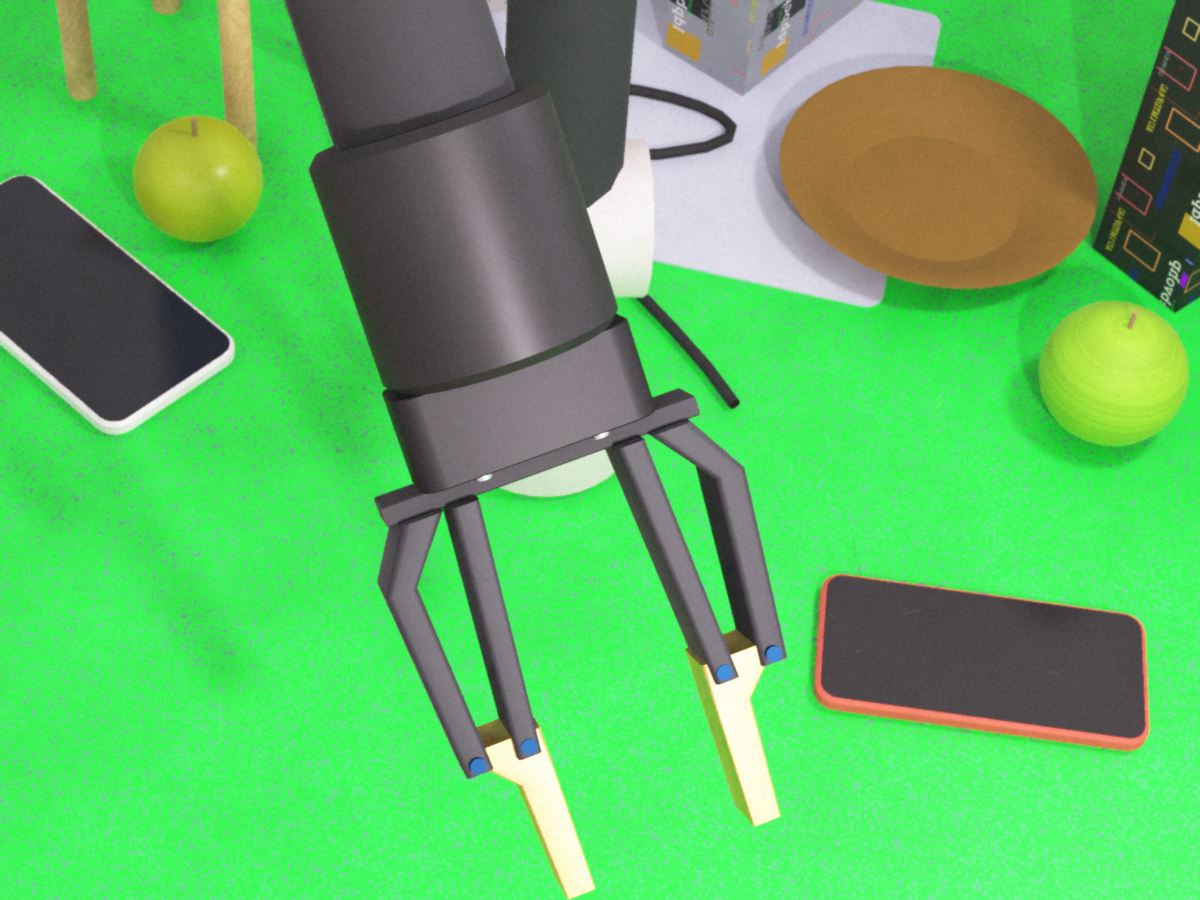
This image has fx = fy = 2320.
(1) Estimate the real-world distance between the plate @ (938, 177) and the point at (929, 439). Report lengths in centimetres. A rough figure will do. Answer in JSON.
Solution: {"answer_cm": 17}
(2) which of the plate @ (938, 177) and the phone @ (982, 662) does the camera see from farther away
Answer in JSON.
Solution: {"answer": "plate"}
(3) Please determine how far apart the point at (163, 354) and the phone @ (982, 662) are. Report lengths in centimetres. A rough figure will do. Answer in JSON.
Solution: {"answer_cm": 40}
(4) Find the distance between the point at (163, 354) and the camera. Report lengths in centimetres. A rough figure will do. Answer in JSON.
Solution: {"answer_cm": 107}
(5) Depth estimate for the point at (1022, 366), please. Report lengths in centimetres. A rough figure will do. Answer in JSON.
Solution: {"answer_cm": 112}
